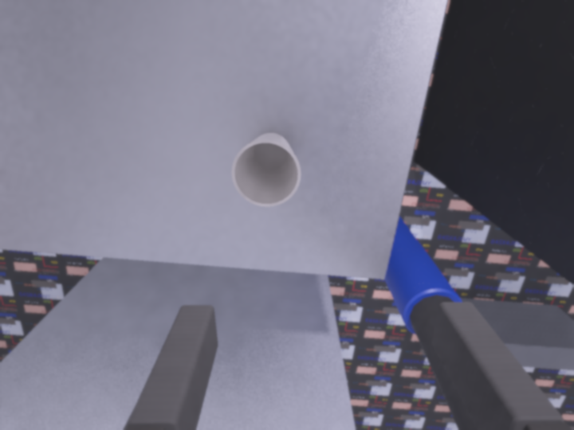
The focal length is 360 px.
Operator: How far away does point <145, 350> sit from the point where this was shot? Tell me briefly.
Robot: Estimated at 31.4 in.
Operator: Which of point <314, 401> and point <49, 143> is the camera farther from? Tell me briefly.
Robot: Probably point <314, 401>.
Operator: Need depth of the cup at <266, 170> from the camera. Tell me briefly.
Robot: Approximately 18.0 in.
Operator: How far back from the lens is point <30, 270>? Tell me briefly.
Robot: Roughly 61.0 in.
